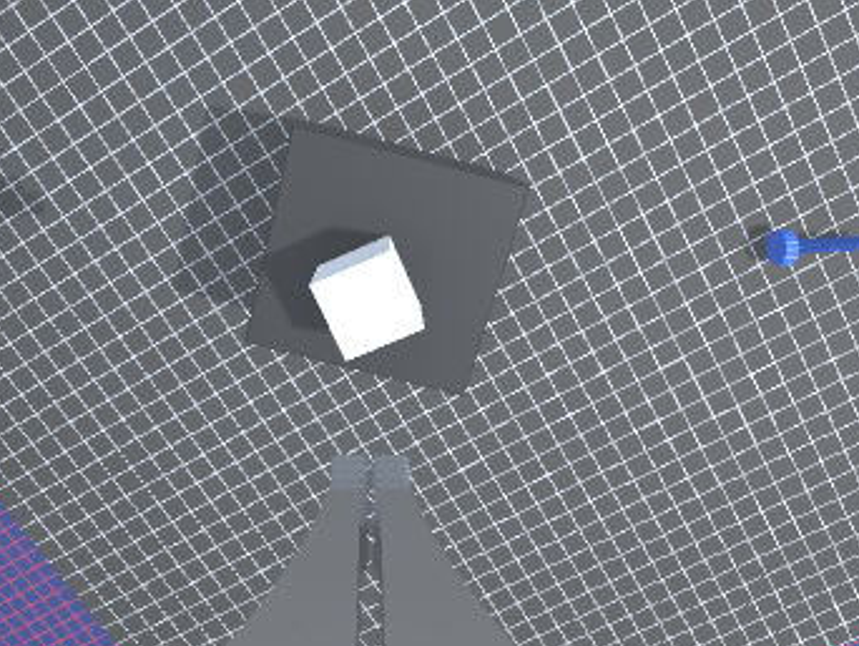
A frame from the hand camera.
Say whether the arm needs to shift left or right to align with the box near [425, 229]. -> right
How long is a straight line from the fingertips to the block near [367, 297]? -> approximately 9.7 centimeters
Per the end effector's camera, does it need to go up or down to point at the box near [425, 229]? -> up
